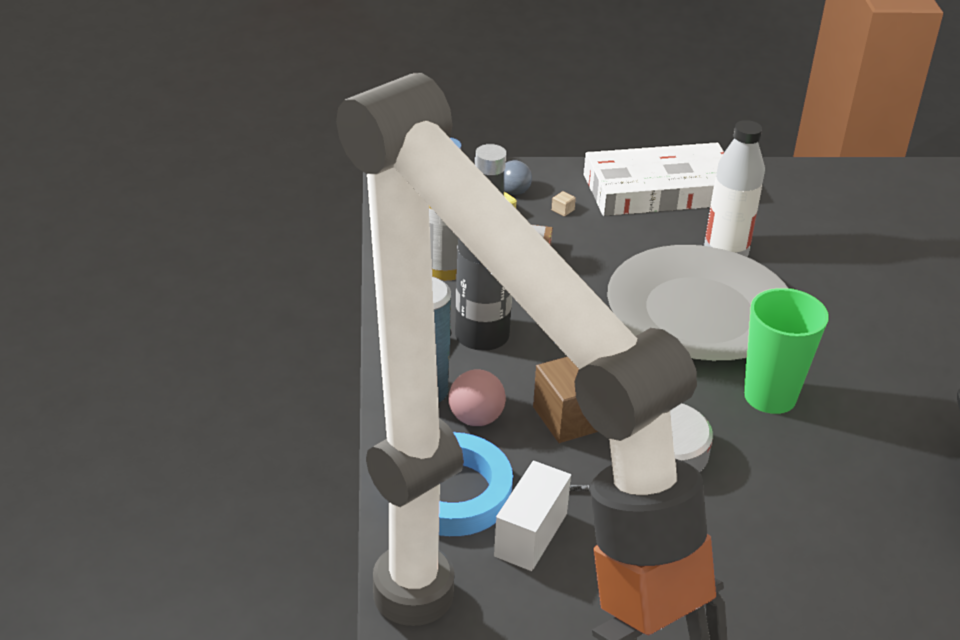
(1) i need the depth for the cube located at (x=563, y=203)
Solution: 5.5 ft.
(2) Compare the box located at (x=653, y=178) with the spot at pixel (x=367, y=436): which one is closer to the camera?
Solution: The spot at pixel (x=367, y=436).
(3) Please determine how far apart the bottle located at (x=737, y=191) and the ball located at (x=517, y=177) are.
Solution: 0.9 ft.
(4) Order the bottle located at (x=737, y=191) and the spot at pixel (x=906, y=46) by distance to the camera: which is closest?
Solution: The bottle located at (x=737, y=191).
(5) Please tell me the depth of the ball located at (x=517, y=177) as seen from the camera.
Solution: 5.6 ft.
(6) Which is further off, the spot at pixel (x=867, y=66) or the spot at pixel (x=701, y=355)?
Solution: The spot at pixel (x=867, y=66).
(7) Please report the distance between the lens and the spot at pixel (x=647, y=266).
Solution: 5.3 ft.
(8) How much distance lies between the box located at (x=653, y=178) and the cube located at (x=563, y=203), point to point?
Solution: 0.4 ft.
